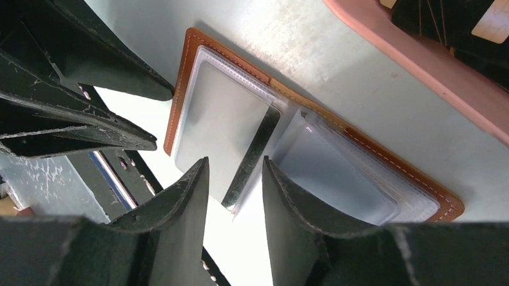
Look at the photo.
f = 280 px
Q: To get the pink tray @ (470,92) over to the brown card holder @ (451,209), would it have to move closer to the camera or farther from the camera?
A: Farther
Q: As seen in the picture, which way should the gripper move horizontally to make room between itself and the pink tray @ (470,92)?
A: Left
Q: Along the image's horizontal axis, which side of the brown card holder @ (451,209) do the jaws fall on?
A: Left
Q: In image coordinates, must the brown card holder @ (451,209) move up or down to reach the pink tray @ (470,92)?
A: Up
